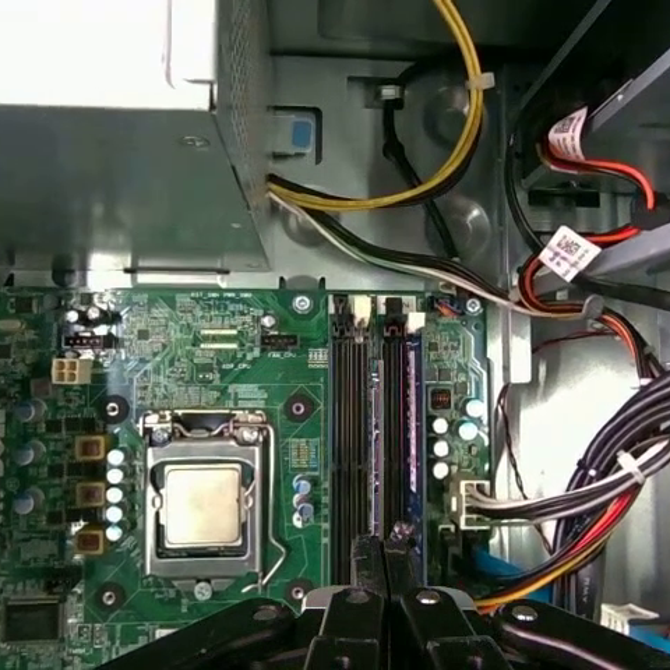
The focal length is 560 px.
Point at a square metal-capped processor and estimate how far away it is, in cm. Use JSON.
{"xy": [203, 505], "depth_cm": 21.9}
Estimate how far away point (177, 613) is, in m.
0.220
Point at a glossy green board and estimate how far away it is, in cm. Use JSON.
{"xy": [225, 351], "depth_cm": 22.8}
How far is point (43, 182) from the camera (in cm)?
12.6
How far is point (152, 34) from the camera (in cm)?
9.0
